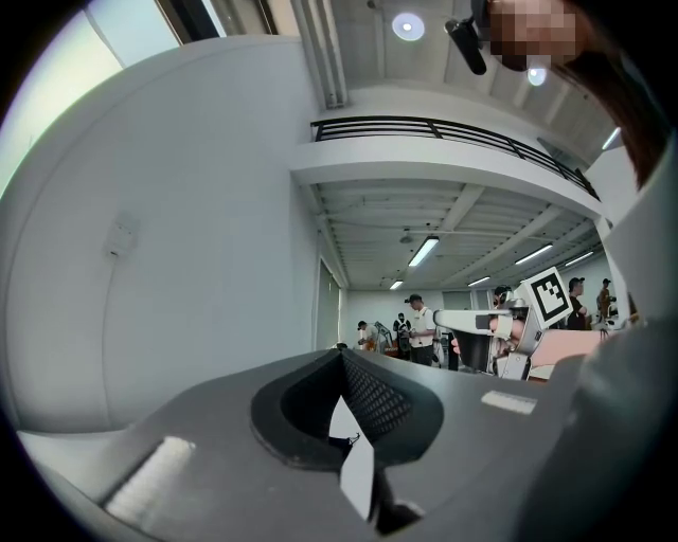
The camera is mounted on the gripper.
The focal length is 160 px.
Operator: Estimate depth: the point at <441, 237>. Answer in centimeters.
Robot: Close to 259 cm.
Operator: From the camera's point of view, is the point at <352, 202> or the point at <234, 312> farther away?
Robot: The point at <352, 202>, by depth.
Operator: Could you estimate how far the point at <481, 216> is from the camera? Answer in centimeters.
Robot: About 201 cm.
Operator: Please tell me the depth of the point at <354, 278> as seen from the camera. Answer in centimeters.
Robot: About 578 cm from the camera.
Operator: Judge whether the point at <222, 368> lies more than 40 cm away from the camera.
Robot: Yep
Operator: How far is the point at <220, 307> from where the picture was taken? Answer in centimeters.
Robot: About 64 cm.
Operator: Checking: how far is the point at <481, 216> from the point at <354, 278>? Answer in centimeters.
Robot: Just about 434 cm.
